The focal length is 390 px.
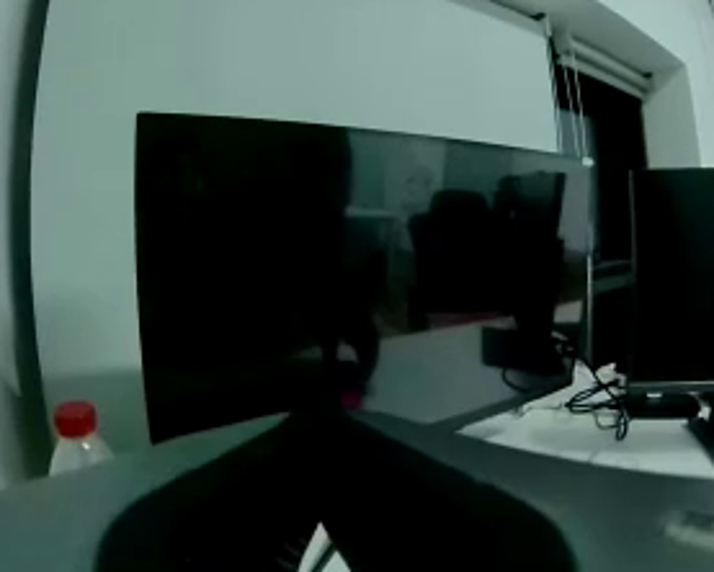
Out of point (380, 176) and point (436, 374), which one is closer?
point (380, 176)

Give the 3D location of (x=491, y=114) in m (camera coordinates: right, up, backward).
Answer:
(0.335, 0.408, -0.876)

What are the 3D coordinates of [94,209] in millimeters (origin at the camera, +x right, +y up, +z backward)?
(-407, 110, -514)

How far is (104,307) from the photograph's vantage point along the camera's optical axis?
1.773ft

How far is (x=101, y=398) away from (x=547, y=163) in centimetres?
75.7

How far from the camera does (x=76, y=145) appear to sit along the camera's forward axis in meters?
0.484

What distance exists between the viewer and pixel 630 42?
3.570ft

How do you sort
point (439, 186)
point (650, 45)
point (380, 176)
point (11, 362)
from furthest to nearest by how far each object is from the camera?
point (650, 45) > point (11, 362) > point (439, 186) > point (380, 176)

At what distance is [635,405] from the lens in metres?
0.627

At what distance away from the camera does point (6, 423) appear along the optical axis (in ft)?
1.518

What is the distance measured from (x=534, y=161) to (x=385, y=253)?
0.826 ft

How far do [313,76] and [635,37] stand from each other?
1218 mm

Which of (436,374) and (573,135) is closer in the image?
(436,374)

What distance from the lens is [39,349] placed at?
1.639 feet

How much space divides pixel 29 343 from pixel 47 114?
43.4 centimetres

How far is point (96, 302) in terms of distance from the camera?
1.751ft

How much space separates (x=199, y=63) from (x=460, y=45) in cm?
61.5

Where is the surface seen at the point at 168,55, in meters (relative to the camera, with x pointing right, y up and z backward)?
(-0.310, 0.382, -0.529)

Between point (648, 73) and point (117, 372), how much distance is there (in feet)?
6.810

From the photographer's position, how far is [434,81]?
787mm

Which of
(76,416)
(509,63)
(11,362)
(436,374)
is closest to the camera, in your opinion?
(76,416)

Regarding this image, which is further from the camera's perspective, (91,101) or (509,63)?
(509,63)

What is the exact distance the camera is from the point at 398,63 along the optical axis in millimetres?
739
